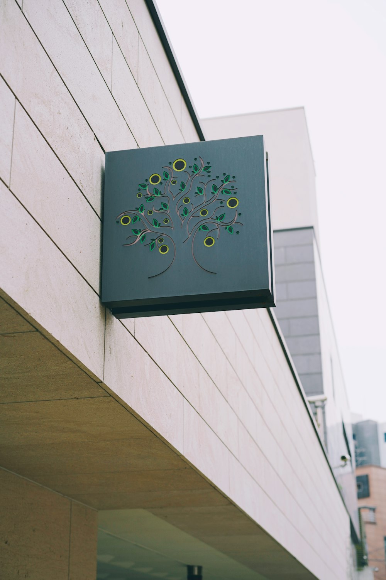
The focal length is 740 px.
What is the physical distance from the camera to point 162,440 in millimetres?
4473

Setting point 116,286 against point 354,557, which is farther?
point 354,557

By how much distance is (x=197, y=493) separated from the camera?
19.6 ft

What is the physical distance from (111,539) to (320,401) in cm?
1086

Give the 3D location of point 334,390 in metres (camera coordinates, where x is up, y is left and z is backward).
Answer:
(-3.18, -4.49, -23.48)

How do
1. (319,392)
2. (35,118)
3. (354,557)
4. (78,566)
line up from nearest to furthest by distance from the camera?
1. (35,118)
2. (78,566)
3. (319,392)
4. (354,557)

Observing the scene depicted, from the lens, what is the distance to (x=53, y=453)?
4.54 metres

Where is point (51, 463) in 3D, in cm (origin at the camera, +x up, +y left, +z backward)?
(-112, 91, -475)

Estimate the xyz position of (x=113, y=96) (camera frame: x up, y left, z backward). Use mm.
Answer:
(1077, 442, -4129)

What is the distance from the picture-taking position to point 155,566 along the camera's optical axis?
1027 centimetres

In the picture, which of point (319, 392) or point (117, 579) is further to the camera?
point (319, 392)

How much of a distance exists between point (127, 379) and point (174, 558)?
6.68 meters

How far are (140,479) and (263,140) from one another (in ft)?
8.94

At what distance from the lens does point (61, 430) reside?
13.5 feet

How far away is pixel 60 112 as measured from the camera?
3293mm

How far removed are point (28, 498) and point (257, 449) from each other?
369 cm

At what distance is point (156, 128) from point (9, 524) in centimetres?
276

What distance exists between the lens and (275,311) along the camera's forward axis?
68.1 ft

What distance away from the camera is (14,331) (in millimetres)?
2883

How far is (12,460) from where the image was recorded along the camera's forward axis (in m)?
4.61

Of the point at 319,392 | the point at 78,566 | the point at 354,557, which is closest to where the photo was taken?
the point at 78,566

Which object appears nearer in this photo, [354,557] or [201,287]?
[201,287]

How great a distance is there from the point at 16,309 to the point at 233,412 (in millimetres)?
4531
